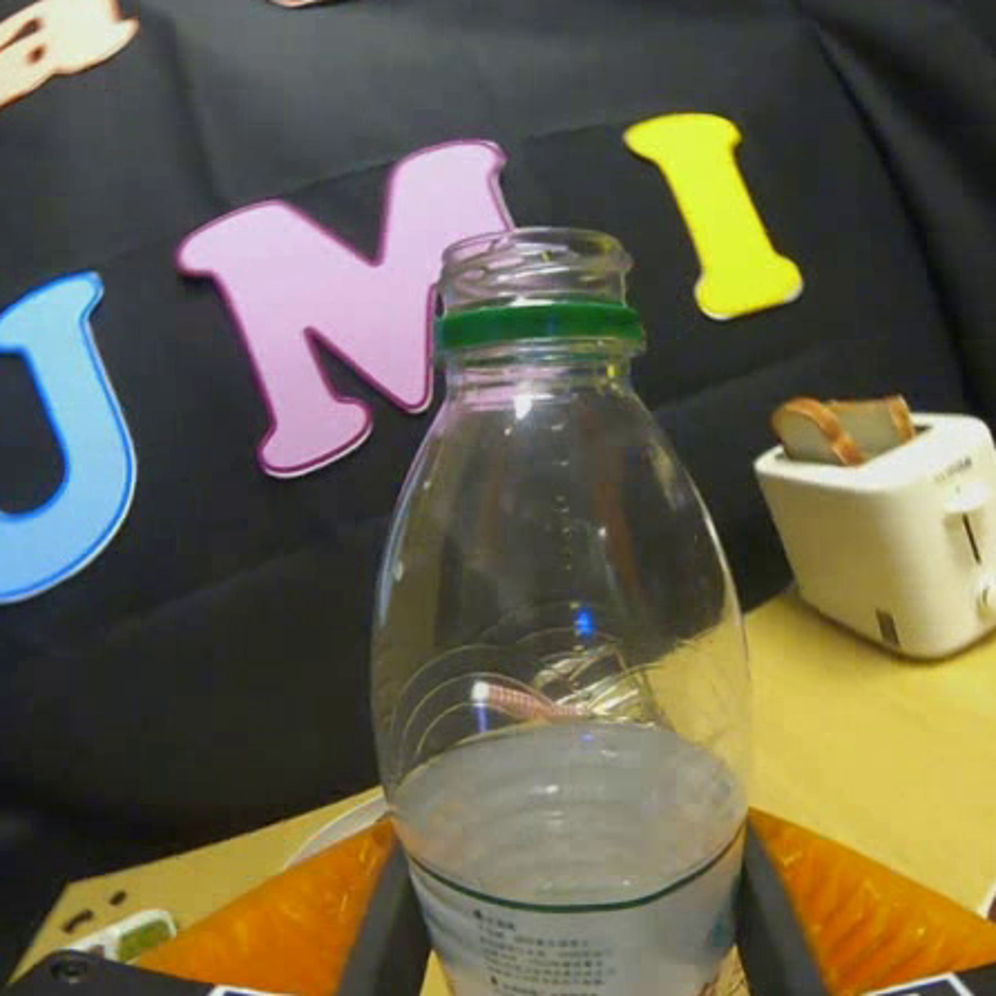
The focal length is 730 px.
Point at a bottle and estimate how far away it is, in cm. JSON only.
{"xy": [554, 626], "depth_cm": 9.3}
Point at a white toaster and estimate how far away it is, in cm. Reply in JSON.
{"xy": [901, 537], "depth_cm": 44.8}
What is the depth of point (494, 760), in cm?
9.4
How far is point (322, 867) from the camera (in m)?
0.11
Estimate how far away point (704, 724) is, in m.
0.10
